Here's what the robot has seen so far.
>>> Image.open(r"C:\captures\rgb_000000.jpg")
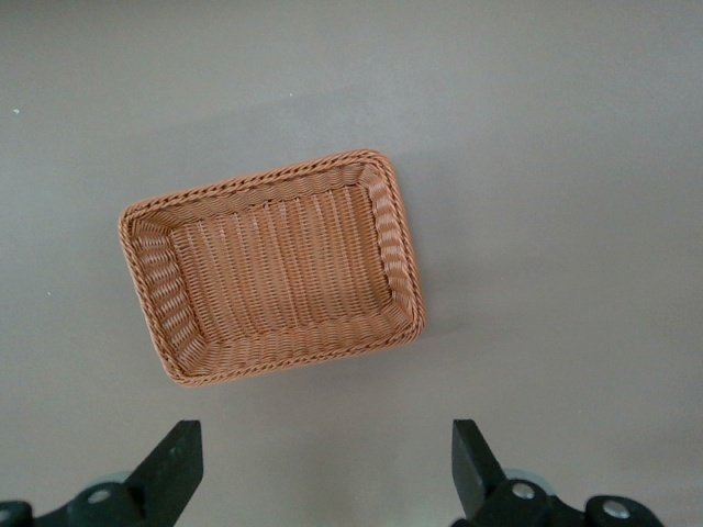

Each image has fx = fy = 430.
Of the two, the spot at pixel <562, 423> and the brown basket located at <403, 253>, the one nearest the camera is the brown basket located at <403, 253>.
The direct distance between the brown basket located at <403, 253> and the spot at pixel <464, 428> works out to 0.389 meters.
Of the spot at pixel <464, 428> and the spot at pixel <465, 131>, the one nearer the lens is the spot at pixel <464, 428>.
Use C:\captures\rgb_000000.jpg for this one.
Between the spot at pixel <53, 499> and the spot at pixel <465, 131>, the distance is 0.811 meters.
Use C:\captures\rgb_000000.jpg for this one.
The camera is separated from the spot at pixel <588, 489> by 0.633 meters.
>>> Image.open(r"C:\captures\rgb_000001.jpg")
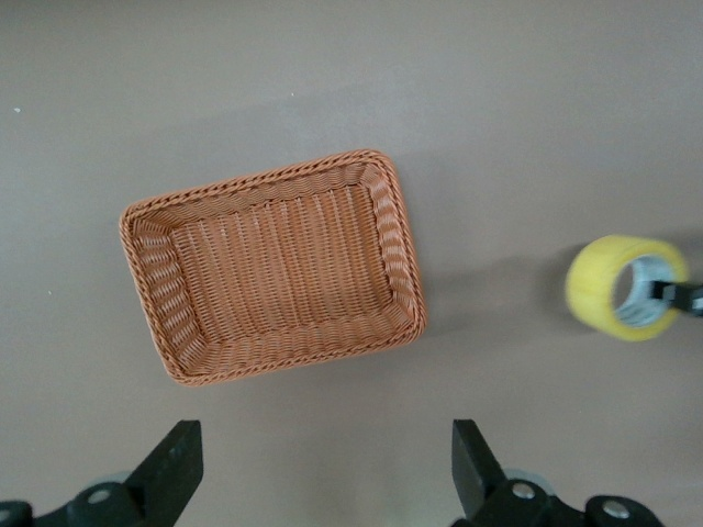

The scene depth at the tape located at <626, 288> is 0.580 meters.
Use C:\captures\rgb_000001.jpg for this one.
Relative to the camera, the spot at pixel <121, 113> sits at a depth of 0.549 meters.
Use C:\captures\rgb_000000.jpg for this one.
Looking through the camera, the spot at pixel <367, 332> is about 0.561 meters away.
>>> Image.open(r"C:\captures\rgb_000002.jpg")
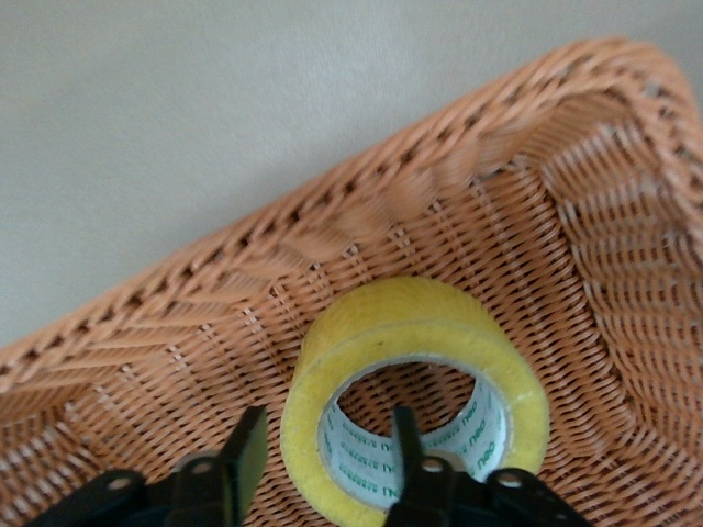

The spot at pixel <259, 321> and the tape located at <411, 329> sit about 0.089 meters from each other.
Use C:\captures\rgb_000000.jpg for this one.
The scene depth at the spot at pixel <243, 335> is 0.599 meters.
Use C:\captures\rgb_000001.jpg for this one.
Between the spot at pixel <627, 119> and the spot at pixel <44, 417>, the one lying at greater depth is the spot at pixel <44, 417>.
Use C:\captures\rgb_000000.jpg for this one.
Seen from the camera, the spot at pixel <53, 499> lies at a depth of 0.648 meters.
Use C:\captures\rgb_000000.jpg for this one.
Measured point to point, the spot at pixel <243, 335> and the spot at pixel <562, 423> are 0.479 meters apart.
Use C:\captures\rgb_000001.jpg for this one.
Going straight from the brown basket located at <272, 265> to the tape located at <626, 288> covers 0.485 meters.
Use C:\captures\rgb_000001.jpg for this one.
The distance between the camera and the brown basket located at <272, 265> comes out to 0.579 meters.
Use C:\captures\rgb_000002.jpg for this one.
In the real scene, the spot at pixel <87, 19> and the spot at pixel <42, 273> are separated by 0.120 meters, point to point.
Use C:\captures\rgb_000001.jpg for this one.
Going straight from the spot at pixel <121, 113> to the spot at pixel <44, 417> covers 0.457 meters.
